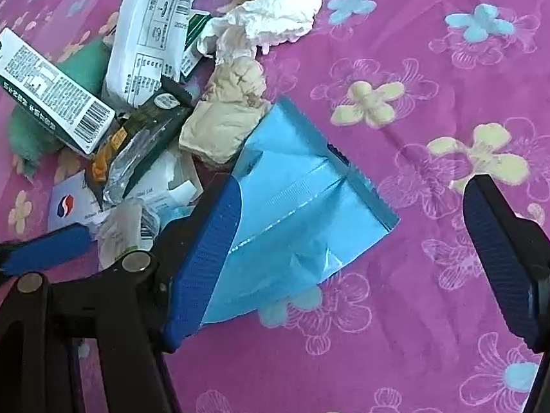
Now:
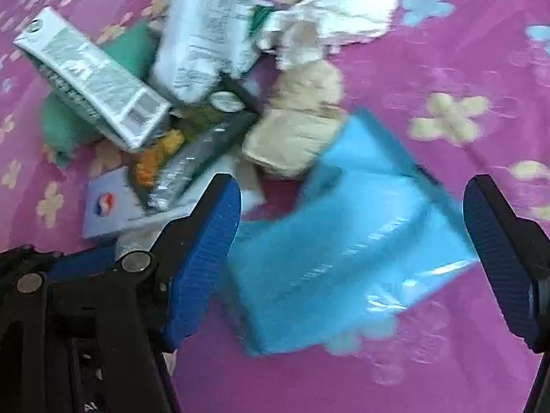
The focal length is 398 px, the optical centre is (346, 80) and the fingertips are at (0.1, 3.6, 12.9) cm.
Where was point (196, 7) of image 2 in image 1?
[141, 19]
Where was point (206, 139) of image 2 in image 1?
[151, 137]
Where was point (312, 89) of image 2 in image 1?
[238, 82]
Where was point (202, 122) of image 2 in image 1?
[144, 119]
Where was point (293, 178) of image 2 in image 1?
[226, 164]
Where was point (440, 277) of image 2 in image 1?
[360, 249]
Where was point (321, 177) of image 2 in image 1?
[245, 160]
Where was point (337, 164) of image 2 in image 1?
[258, 148]
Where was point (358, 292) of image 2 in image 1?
[283, 266]
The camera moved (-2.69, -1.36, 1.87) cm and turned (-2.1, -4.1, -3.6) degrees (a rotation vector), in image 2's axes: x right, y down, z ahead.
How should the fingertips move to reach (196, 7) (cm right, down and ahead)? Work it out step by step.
Match in image 1: (141, 19)
Lens distortion: too large to triangulate
Depth by eye ≈ 23.6 cm
Right of the camera ≈ -9.5 cm
Down from the camera ≈ -4.6 cm
From the fingertips = (right, down, depth) - fingertips = (-9.5, -4.6, 23.6) - (0.1, 3.6, 12.9) = (-9.6, -8.2, 10.7) cm
Would closing now pinch that exact spot? no
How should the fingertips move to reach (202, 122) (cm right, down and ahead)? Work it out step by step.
Match in image 1: (144, 119)
Lens distortion: noticeable, but triangulation still works here
Without the rotation = (144, 119) rotated by (2.1, 4.1, 3.6) degrees = (178, 92)
Shift in y = 92 - 122 = -30 px
Pixels from centre = 92 - 80 = 12 px
Depth = (focal length × move down - pixels from centre × move ahead) / shift = (398 × (-1.36) - 12 × 1.87) / (-30) = (-541.28 - 22.44) / (-30) = -563.72 / (-30) = 18.8 cm
Right of the camera ≈ -7.2 cm
Down from the camera ≈ 2.1 cm
From the fingertips = (right, down, depth) - fingertips = (-7.2, 2.1, 18.8) - (0.1, 3.6, 12.9) = (-7.3, -1.5, 5.9) cm
Would closing now pinch that exact spot? no
